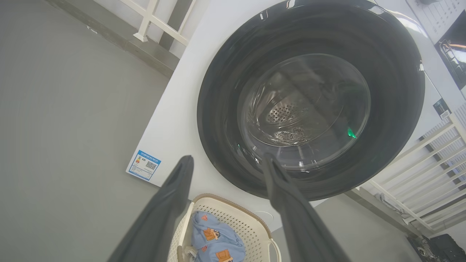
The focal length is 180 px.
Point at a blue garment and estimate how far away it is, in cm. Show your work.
Position in the image: (217, 243)
Opposite edges: (192, 236), (239, 236)
Size in pixels = 239 - 192 = 47 px
Real size: about 12.6 cm
Distance from the camera = focal length * real size / size in pixels = 180 * 12.6 / 47 = 48.3 cm
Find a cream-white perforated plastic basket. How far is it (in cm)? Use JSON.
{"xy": [245, 222], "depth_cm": 55.5}
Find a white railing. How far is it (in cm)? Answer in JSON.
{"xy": [149, 18], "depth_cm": 96.0}
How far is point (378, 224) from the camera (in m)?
1.41
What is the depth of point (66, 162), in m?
0.46
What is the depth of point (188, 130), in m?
0.43
